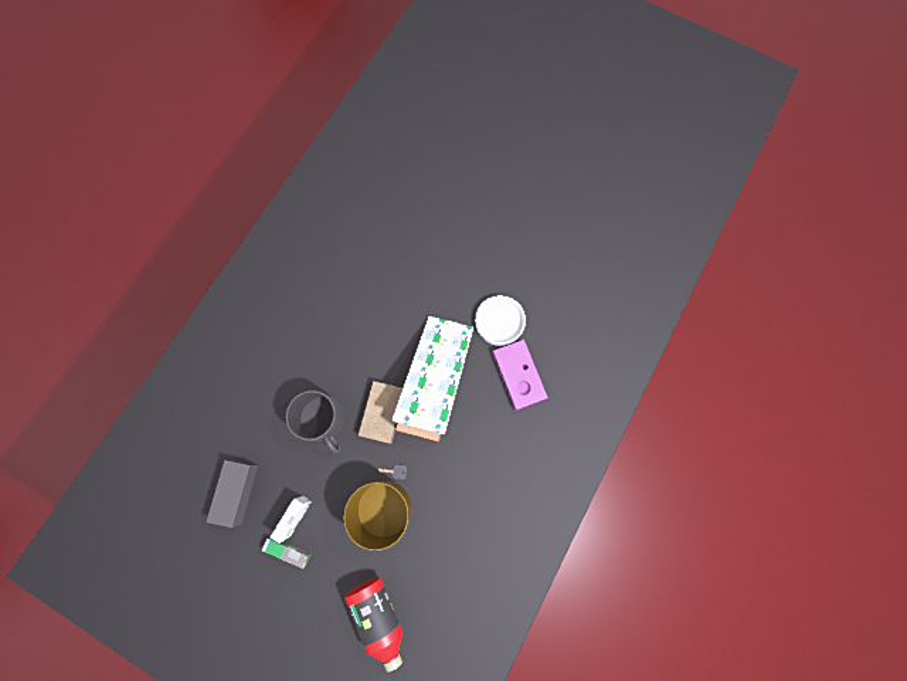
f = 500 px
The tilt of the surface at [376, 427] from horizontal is 0°.
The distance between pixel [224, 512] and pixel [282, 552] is 5.1 in.
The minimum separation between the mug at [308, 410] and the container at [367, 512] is 3.1 in.
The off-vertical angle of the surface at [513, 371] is 90°.
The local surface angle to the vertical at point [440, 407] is 63°.
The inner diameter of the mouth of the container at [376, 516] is 4.2 in.
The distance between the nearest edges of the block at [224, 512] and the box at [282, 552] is 2.5 in.
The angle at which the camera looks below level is 77°.
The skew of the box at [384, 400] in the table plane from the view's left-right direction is 76°.
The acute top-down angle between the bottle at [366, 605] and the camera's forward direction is 26°.
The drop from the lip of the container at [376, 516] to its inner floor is 4.1 in.
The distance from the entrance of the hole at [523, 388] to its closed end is 0.5 in.
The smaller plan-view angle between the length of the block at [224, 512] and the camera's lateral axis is 78°.
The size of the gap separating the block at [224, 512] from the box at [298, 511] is 3.1 in.
